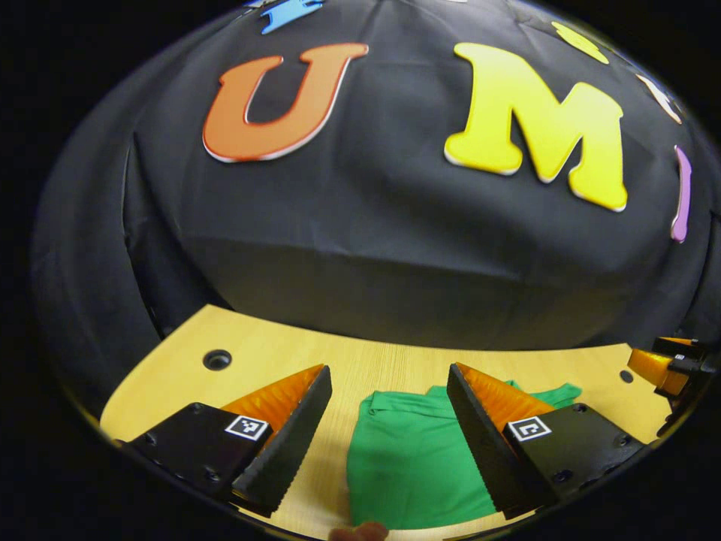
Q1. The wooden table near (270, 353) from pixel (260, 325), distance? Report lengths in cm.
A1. 8.2cm

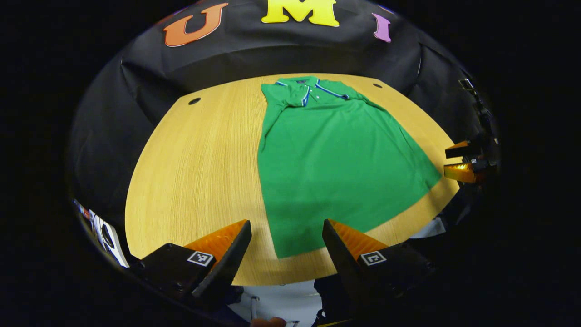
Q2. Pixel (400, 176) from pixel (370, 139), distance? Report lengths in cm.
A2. 10.9cm

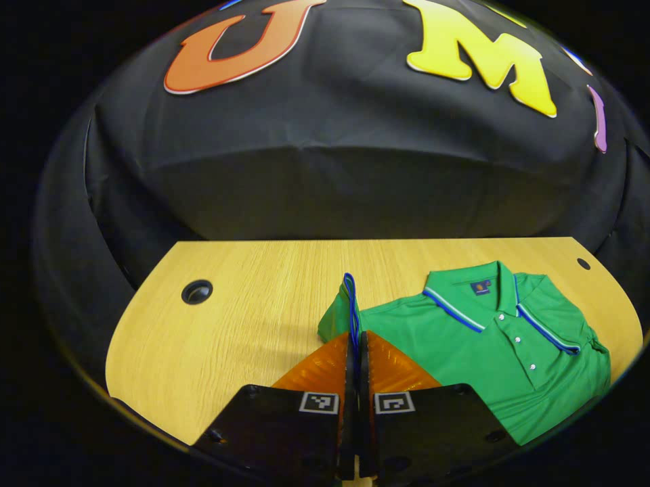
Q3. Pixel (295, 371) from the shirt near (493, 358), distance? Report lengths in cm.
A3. 21.6cm

